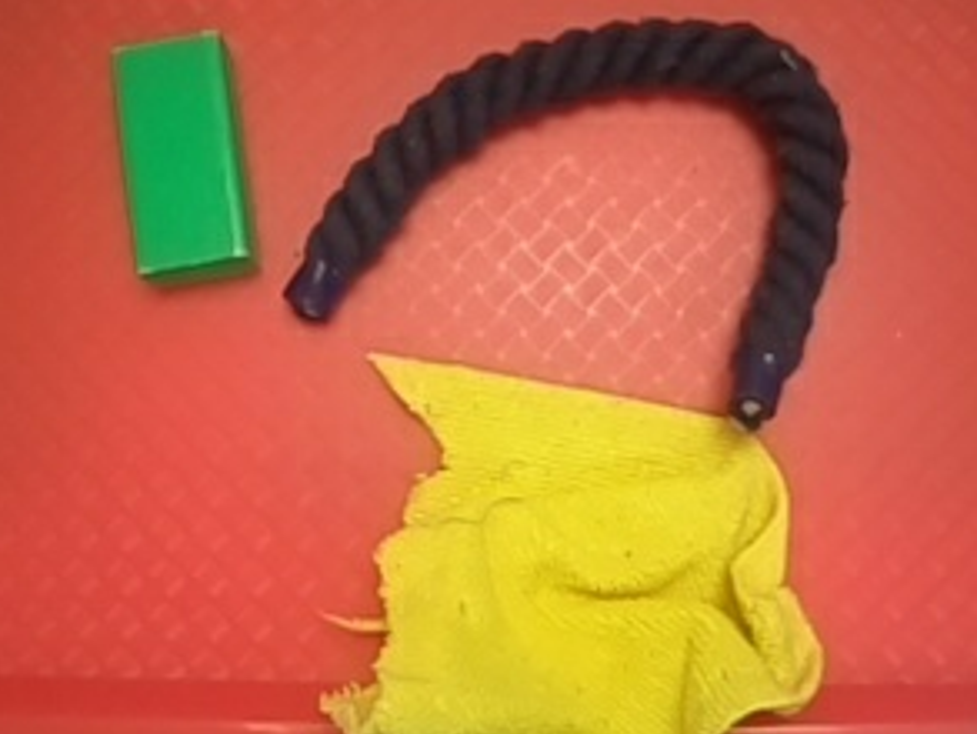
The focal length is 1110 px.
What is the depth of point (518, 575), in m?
0.263
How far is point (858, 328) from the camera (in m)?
0.287
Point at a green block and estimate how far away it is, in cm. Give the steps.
Location: (185, 155)
Edges: (167, 42), (197, 277)
Size in pixels = √((197 − 167)² + (277 − 42)²) = 237 px
True size ≈ 6.1 cm
Distance = focal length × true size ÷ size in pixels = 1110 × 6.1 ÷ 237 = 28.6 cm
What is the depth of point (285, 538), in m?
0.278
